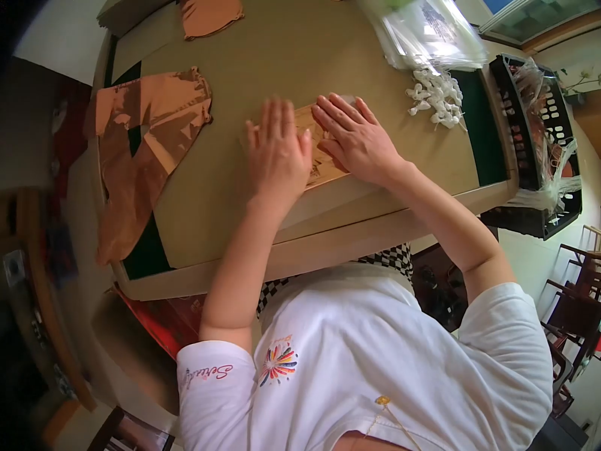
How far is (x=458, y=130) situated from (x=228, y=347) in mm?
513

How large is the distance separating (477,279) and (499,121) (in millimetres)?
354

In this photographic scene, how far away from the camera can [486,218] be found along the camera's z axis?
20.03 inches

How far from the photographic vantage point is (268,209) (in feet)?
0.941

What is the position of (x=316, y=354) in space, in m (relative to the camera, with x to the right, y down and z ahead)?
(0.015, 0.154, 0.245)

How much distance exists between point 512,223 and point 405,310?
439 mm

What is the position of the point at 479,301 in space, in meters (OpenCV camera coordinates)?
(0.207, 0.091, 0.200)

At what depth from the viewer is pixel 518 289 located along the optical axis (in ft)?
0.567

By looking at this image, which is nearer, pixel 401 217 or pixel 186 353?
pixel 186 353

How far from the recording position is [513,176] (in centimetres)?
33.2

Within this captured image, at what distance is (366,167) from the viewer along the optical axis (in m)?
0.306

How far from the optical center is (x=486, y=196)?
13.55 inches

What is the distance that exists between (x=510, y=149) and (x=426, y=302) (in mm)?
632

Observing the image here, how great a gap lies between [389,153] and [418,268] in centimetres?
61.4

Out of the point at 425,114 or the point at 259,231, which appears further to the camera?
the point at 425,114

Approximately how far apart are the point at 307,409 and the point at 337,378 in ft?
0.168

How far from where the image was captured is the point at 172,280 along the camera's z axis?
1.194 ft

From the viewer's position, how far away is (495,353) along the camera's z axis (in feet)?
0.465

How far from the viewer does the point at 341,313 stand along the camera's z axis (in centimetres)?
30.9

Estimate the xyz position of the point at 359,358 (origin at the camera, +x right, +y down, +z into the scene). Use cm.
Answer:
(6.4, 15.3, 22.6)
